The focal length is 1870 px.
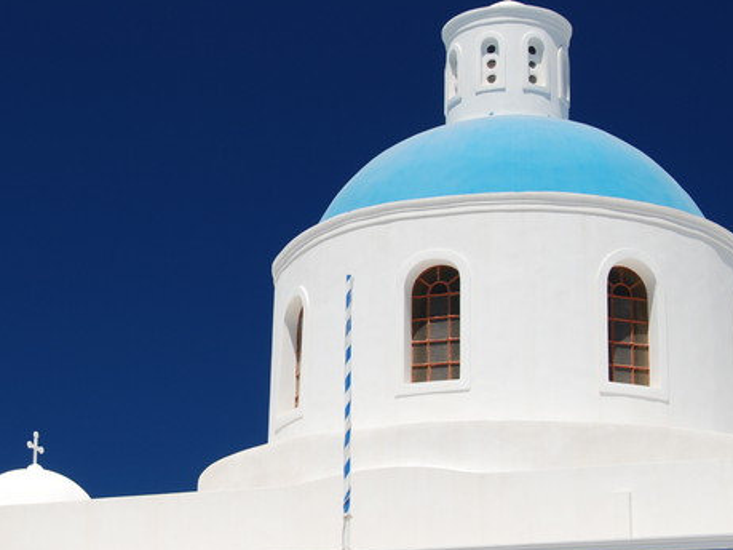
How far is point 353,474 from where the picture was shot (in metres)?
17.9

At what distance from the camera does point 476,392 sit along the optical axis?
18877 millimetres

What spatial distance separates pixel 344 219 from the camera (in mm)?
20168

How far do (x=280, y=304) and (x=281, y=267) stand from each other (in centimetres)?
42

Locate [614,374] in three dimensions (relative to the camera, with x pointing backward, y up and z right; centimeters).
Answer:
(-1922, -102, 250)

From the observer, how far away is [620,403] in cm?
1888

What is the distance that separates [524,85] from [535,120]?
124 centimetres

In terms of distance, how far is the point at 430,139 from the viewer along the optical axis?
21.2 m

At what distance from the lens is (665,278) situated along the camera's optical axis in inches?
774

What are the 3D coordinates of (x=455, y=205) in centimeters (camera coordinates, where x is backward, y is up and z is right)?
(-1963, 72, 92)

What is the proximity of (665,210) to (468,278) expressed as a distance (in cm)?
224

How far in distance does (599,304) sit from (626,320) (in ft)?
1.50

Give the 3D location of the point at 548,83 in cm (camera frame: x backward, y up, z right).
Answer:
(-2263, 227, 216)

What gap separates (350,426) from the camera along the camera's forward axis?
19133 mm

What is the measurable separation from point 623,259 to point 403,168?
2.72 meters

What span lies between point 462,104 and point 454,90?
1.08 feet

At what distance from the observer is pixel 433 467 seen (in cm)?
1785

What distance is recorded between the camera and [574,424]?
60.2 ft
